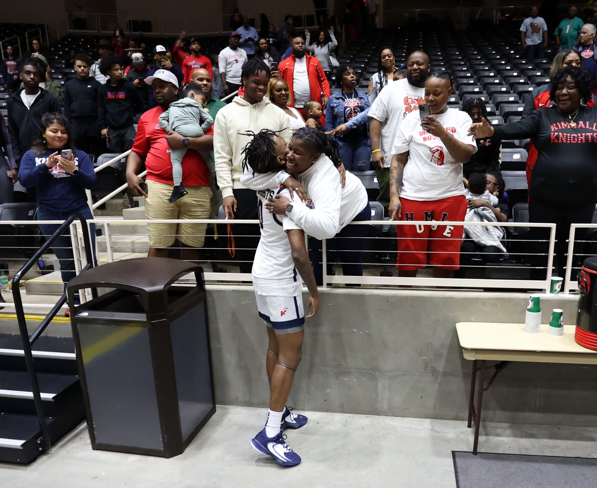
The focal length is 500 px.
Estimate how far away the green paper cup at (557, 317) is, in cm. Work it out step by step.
Opposite edges: (556, 308), (556, 327)
Actual size ≈ 11.7 cm
Size in pixels = 327 - 308 = 19 px
Depth = focal length * actual size / size in pixels = 500 * 11.7 / 19 = 307.9 cm
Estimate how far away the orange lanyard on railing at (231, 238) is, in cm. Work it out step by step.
Opposite edges: (231, 224), (231, 257)
Actual size ≈ 26.2 cm
Size in pixels = 257 - 224 = 33 px
Depth = focal length * actual size / size in pixels = 500 * 26.2 / 33 = 397.0 cm
